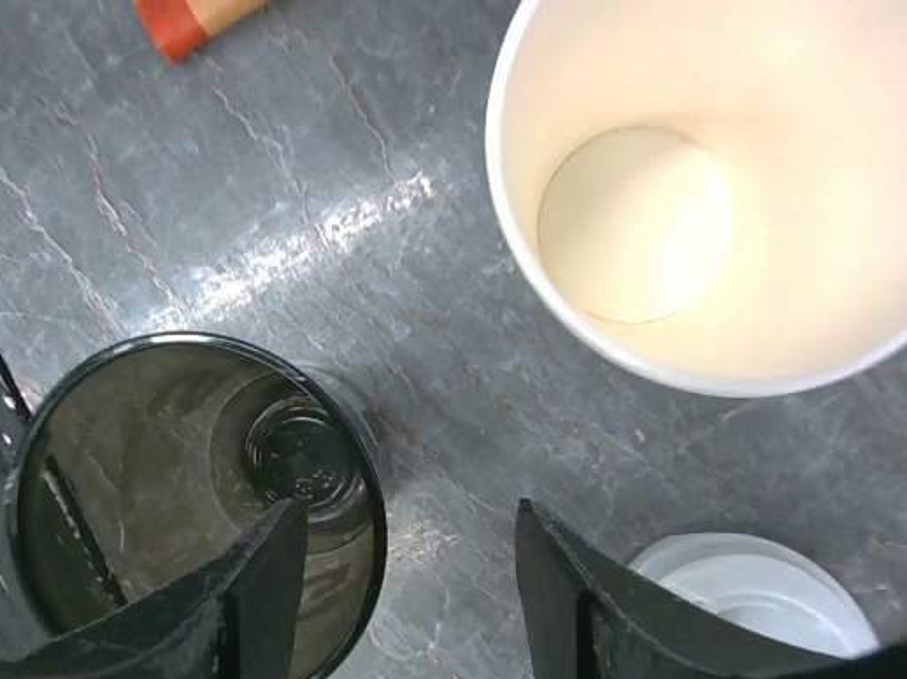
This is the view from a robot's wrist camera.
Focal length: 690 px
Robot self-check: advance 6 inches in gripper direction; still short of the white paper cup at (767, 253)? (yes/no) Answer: No
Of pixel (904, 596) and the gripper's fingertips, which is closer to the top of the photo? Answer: The gripper's fingertips
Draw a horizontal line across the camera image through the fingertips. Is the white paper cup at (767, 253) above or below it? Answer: Above
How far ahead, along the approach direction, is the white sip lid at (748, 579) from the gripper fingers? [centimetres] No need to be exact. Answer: Around 2 centimetres
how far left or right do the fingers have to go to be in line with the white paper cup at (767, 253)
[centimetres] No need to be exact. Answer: 10 centimetres to the right
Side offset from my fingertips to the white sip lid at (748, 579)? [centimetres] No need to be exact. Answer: 10 centimetres to the right
